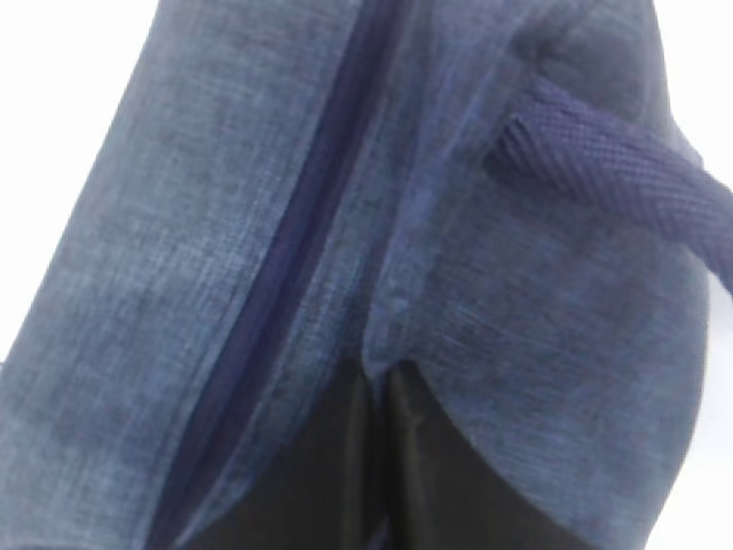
camera-to-point at (55, 186) minus camera-to-point at (701, 48) (mm)?
=> 79 millimetres.
camera-to-point at (354, 389) minus camera-to-point at (517, 529) (mm)?
=> 38 millimetres.
camera-to-point at (21, 227) minus camera-to-point at (310, 487) (mm)?
=> 237 millimetres.
So how far away from us is the point at (402, 422) in this picture (mm)?
=> 91 millimetres.
Between the point at (310, 487) and the point at (21, 227), what's the distance (mm)?
=> 302 millimetres.
how far is the point at (517, 529) from the point at (354, 389) in real life
In mm, please.
=> 43 millimetres.
